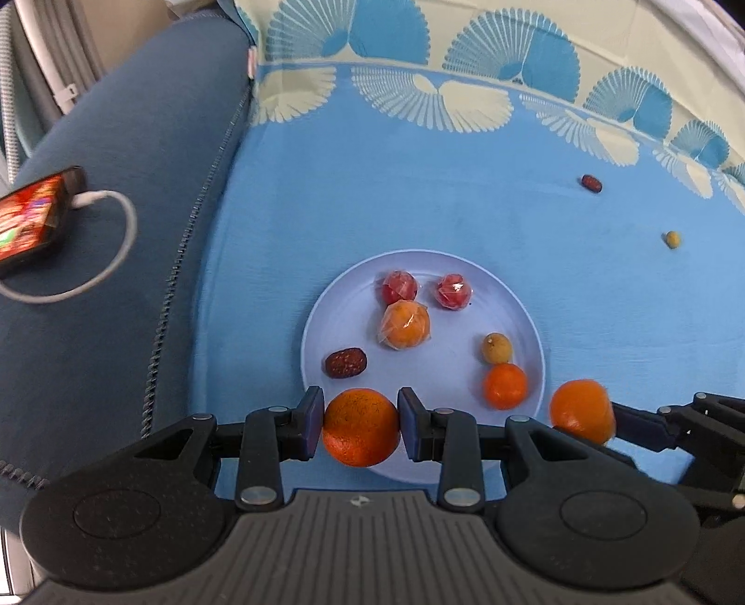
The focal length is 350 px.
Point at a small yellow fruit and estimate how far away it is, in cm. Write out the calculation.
Position in the image: (495, 347)
Endpoints: (497, 332), (497, 364)
Size in the image = 364 - 332 = 32 px
Physical size ≈ 2.6 cm
Depth = focal length × physical size / size in the image = 350 × 2.6 / 32 = 28.4 cm
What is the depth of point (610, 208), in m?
0.39
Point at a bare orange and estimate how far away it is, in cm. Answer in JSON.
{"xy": [361, 421], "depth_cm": 12.8}
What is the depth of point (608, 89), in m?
0.45
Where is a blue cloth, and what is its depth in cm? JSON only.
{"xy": [156, 133], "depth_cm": 24.3}
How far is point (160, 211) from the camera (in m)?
0.25
